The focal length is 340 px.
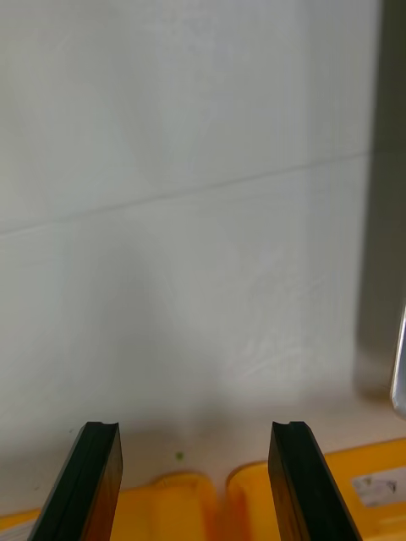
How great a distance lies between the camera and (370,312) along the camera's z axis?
20.9 cm

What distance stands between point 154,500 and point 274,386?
0.12 metres

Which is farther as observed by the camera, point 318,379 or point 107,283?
point 318,379

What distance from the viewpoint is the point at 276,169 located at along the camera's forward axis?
0.17 meters

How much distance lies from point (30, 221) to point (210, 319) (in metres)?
0.11

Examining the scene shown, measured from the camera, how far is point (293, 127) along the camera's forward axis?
0.526ft

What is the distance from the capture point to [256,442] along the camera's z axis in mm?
249

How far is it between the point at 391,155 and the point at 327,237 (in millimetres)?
51

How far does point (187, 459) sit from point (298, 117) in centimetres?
24.0

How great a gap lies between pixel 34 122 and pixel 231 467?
0.868ft

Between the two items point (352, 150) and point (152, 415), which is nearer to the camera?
point (352, 150)

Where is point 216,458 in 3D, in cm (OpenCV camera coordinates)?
(1.5, 14.4, 25.2)

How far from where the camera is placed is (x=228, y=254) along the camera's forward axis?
0.599 ft

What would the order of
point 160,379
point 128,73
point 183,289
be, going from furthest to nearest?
point 160,379
point 183,289
point 128,73

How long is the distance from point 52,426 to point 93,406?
3.4cm

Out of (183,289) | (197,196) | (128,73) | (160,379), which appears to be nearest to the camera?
(128,73)

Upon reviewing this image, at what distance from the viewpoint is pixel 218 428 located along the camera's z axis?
0.23 m

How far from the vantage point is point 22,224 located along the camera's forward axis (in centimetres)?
16.6

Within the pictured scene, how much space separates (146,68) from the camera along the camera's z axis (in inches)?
5.63

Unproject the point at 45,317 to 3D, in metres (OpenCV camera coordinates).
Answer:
(-0.085, 0.027, 0.188)

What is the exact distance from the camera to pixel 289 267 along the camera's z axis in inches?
7.53

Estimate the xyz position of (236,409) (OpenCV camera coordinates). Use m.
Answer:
(0.028, 0.096, 0.229)

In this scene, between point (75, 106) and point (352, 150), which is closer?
point (75, 106)
